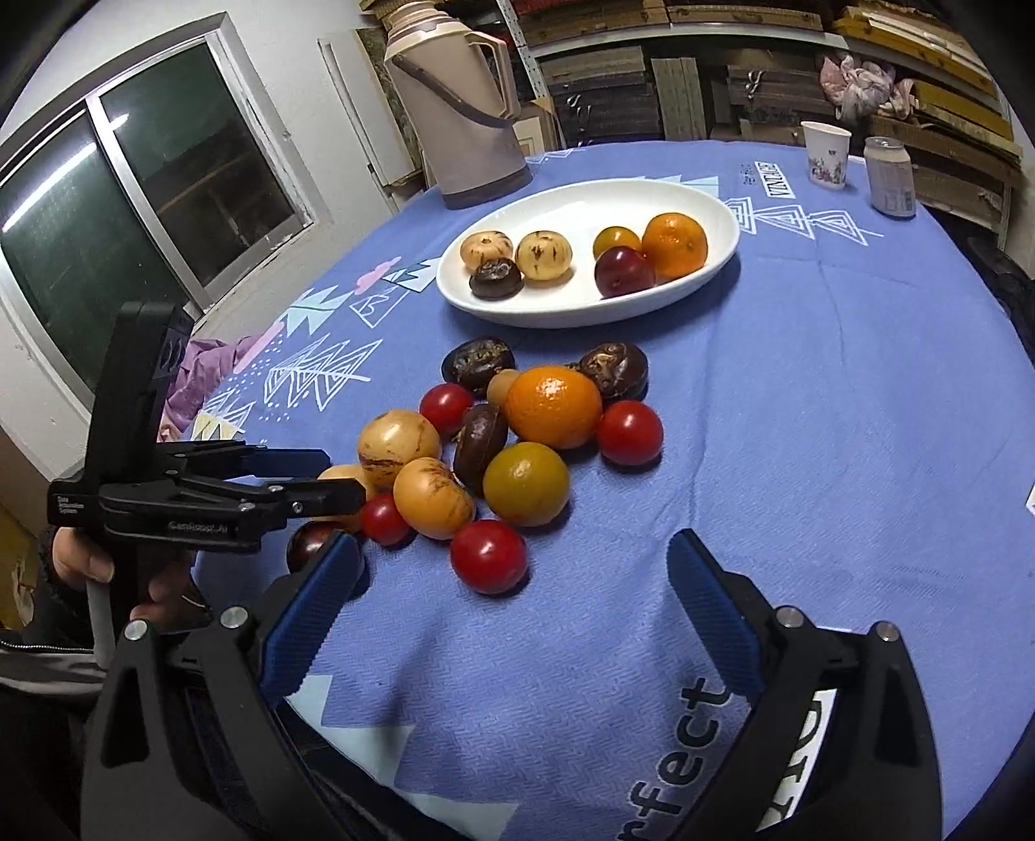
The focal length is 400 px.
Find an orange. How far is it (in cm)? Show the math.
Position in the image: (551, 404)
Endpoints: (508, 391), (598, 421)
Size in pixels = √((598 − 508)² + (421 − 391)²) = 95 px
Real size ≈ 4.4 cm
Distance = focal length × real size / size in pixels = 400 × 4.4 / 95 = 18.5 cm
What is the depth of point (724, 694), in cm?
10.3
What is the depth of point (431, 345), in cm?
31.0
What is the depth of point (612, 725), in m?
0.11
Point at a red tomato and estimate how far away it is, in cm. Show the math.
Position in the image: (486, 550)
Endpoints: (461, 528), (517, 584)
Size in pixels = √((517 − 461)² + (584 − 528)²) = 79 px
Real size ≈ 3.2 cm
Distance = focal length × real size / size in pixels = 400 × 3.2 / 79 = 16.2 cm
